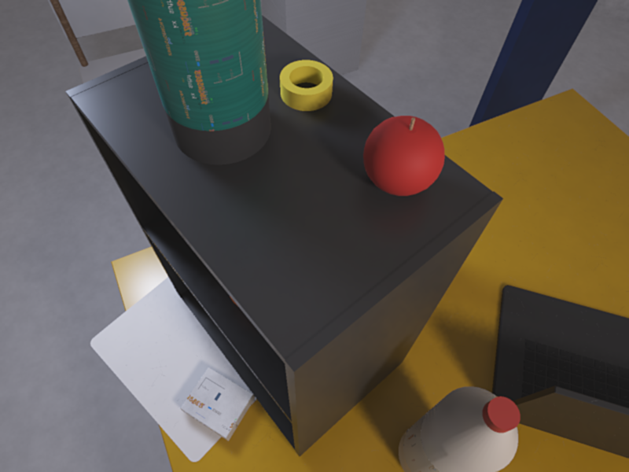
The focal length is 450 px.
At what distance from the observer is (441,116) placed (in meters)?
2.398

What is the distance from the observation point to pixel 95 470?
147.9 centimetres

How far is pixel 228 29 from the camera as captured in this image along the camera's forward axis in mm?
292

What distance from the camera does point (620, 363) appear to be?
757 millimetres

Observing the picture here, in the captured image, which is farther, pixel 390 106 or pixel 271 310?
pixel 390 106

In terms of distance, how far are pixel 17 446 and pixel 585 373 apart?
5.569 feet

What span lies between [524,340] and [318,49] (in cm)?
196.6

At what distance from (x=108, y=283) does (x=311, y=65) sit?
1.670m

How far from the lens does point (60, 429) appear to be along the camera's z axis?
1.542 m

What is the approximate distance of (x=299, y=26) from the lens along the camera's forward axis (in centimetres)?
217.8

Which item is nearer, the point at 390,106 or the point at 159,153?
the point at 159,153

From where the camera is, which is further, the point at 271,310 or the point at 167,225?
the point at 167,225

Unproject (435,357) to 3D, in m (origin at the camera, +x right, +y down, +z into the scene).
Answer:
(0.205, 0.206, 0.768)

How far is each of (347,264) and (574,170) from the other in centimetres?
87.4

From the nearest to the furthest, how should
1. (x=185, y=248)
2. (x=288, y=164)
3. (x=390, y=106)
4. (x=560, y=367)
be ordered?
(x=288, y=164) → (x=185, y=248) → (x=560, y=367) → (x=390, y=106)

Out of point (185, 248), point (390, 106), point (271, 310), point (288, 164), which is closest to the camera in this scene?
point (271, 310)

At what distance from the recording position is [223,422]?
680 mm

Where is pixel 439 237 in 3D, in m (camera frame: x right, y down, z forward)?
(0.098, 0.001, 0.354)

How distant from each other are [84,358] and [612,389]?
1.645 meters

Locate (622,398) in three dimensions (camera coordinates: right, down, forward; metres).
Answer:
(0.494, 0.261, 0.726)

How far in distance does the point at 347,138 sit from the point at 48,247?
6.270 feet

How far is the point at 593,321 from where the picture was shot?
797mm

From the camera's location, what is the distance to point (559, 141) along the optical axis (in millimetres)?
1045
